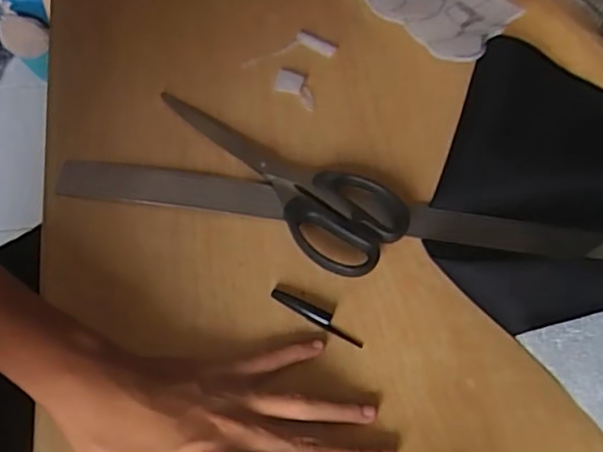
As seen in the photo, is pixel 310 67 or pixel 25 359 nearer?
pixel 25 359

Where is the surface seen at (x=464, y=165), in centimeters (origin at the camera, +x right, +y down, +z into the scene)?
(11.6, -4.3, 46.2)

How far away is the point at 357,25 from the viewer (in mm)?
542

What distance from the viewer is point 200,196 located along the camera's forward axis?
1.378 feet

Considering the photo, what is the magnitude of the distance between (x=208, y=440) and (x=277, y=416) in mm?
44

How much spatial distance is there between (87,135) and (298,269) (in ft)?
0.599

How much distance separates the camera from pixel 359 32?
53.9 cm

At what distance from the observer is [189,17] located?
520mm

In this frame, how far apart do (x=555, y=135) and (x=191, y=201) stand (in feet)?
0.912

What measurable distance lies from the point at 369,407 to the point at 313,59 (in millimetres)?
294

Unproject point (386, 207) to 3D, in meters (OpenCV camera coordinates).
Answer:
(0.057, -0.012, 0.430)

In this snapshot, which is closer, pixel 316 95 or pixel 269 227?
pixel 269 227

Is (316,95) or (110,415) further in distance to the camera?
(316,95)

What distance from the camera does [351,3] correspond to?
55.3 centimetres

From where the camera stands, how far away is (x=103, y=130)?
17.35 inches

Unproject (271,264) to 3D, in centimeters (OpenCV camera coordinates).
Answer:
(-2.0, 2.6, 40.4)

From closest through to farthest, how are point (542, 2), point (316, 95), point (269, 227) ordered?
1. point (269, 227)
2. point (316, 95)
3. point (542, 2)

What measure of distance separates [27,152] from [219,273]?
118.8 centimetres

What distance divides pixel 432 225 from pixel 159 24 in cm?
27.7

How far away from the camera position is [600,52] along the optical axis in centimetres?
53.8

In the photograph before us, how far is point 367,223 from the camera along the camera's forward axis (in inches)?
16.25

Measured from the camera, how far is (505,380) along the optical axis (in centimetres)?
39.0

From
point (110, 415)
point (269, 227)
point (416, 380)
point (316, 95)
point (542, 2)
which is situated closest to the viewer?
point (110, 415)
